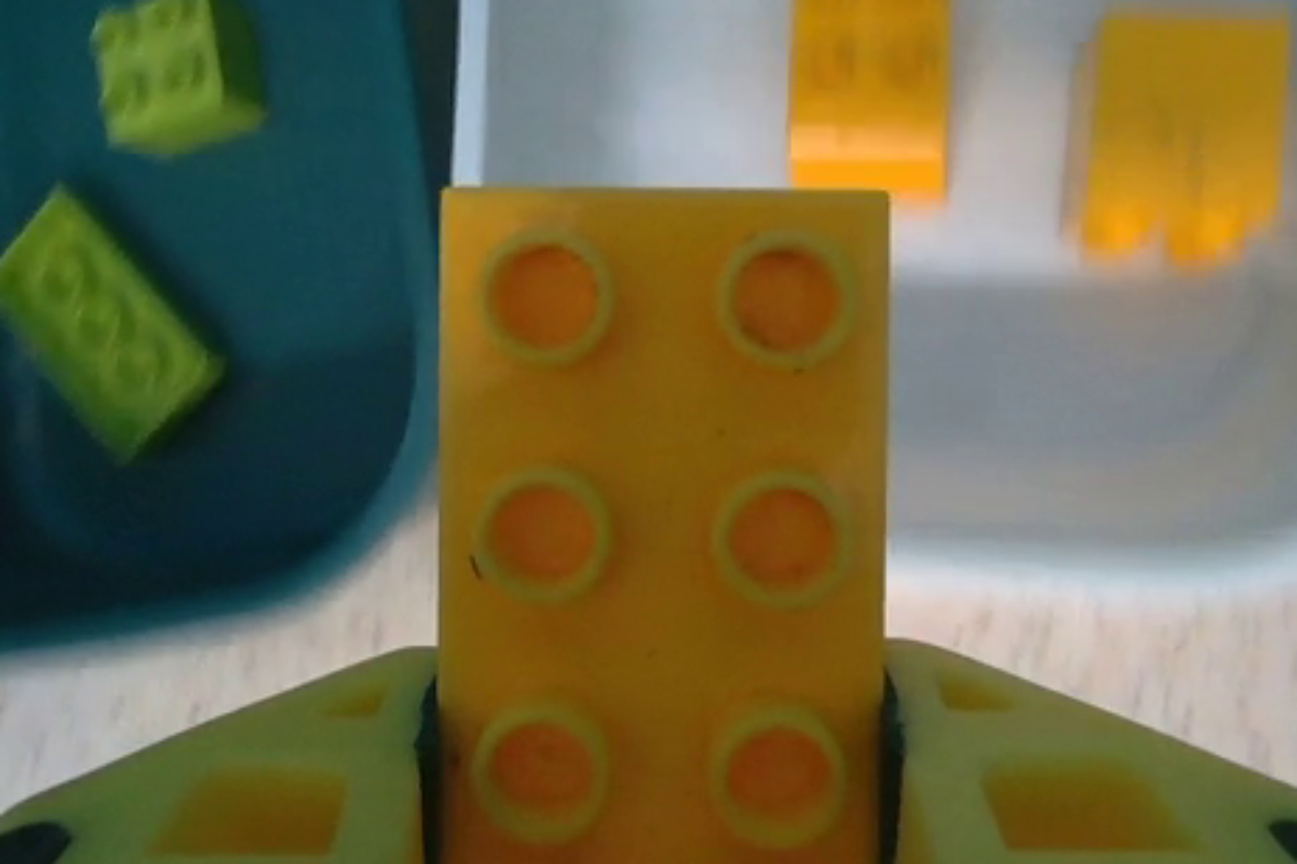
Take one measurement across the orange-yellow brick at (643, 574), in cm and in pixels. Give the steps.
Real size: about 3.0 cm
Endpoints: (443, 573), (882, 577)
Apparent size = sqrt((882 - 443)^2 + (577 - 573)^2) = 439 px
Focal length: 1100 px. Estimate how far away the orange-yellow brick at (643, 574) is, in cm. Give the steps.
Distance from the camera = focal length * real size / apparent size = 1100 * 3.0 / 439 = 7.5 cm
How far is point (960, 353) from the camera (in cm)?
22.9
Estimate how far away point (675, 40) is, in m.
0.249
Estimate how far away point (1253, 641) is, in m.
0.213
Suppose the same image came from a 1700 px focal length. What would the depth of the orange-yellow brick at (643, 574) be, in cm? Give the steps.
Distance from the camera = focal length * real size / apparent size = 1700 * 3.0 / 439 = 11.6 cm
